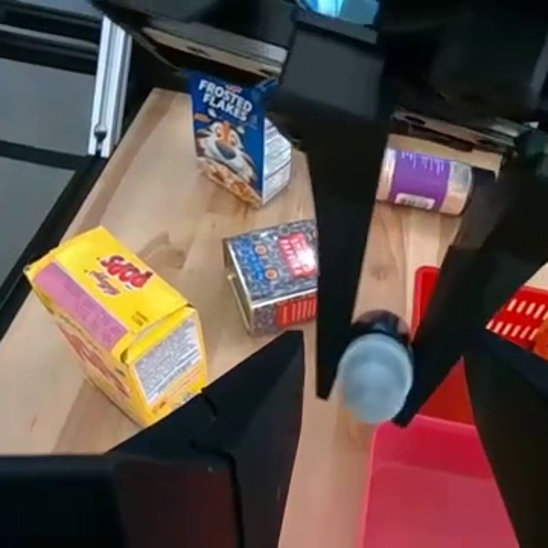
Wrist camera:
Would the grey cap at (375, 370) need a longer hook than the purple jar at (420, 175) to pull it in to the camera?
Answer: no
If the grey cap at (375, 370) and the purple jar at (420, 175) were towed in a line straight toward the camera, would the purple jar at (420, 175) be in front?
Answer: no
